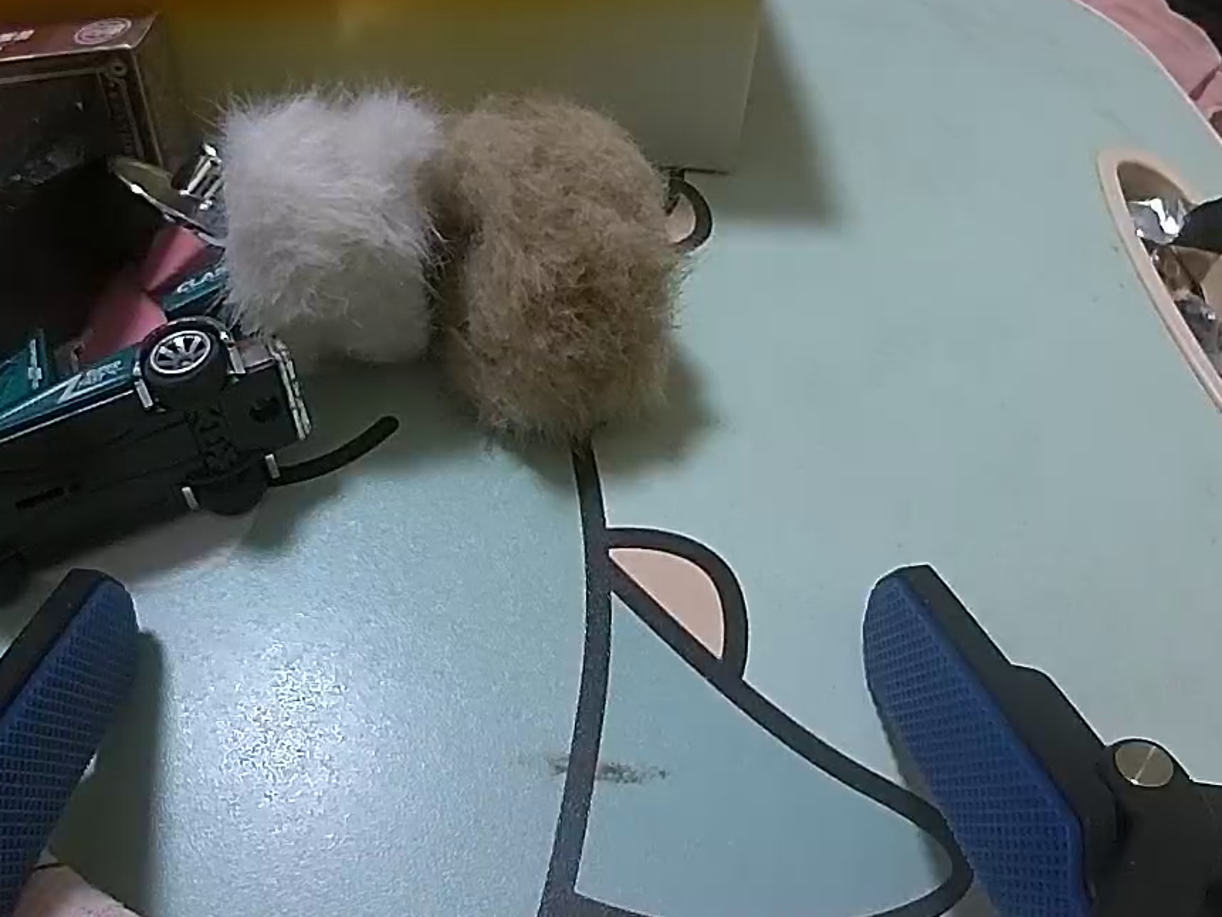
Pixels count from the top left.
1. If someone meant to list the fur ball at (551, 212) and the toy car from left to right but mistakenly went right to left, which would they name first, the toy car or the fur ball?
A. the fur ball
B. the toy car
A
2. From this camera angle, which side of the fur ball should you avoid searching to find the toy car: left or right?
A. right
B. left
A
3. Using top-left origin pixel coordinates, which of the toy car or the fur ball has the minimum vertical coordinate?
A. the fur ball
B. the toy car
A
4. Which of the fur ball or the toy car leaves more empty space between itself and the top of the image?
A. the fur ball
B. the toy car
B
